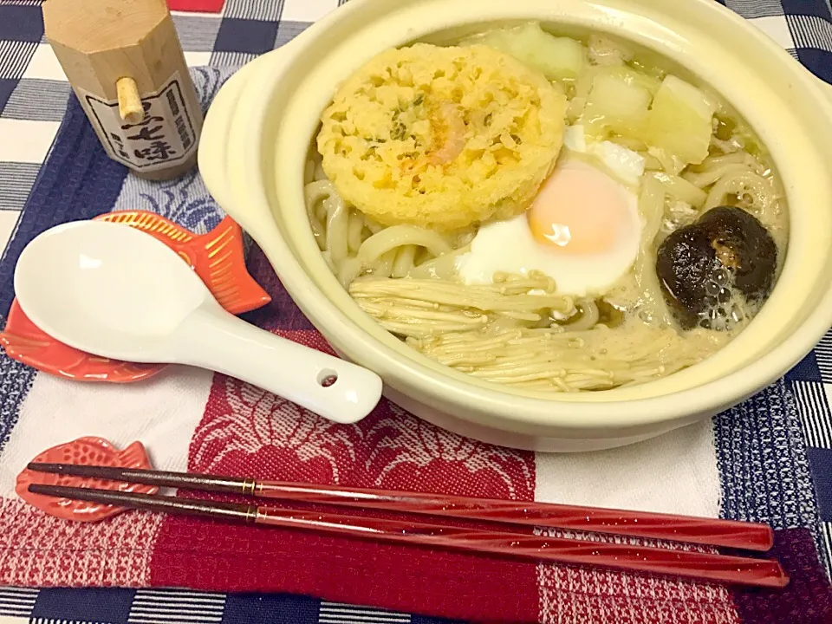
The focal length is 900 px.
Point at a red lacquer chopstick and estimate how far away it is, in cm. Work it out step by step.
Position in the image: (460, 536)
Edge pixels: (34, 490), (788, 578)
Span in pixels = sqrt((788 - 34)^2 + (578 - 490)^2) = 759 px
Physical span: about 21.5 cm
Distance = focal length * physical span / span in pixels = 900 * 21.5 / 759 = 25.5 cm
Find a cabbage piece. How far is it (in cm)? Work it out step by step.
Position in the image: (536, 49)
Edge pixels: (468, 37), (585, 62)
Span in pixels = sqrt((585 - 468)^2 + (62 - 37)^2) = 120 px
Physical span: about 4.3 cm
Distance = focal length * physical span / span in pixels = 900 * 4.3 / 120 = 32.2 cm
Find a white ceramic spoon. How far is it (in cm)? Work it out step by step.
Position in the image: (171, 317)
Edge pixels: (20, 255), (376, 403)
Span in pixels = sqrt((376 - 20)^2 + (403 - 255)^2) = 386 px
Physical span: about 12.4 cm
Distance = focal length * physical span / span in pixels = 900 * 12.4 / 386 = 28.9 cm
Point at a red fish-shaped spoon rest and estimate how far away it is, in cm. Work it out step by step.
Position in the image: (87, 458)
Edge pixels: (18, 494), (148, 461)
Span in pixels = sqrt((148 - 18)^2 + (494 - 461)^2) = 134 px
Physical span: about 4.0 cm
Distance = focal length * physical span / span in pixels = 900 * 4.0 / 134 = 26.9 cm
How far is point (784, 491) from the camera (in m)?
0.264
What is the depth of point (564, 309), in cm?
28.7
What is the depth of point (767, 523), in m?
0.259
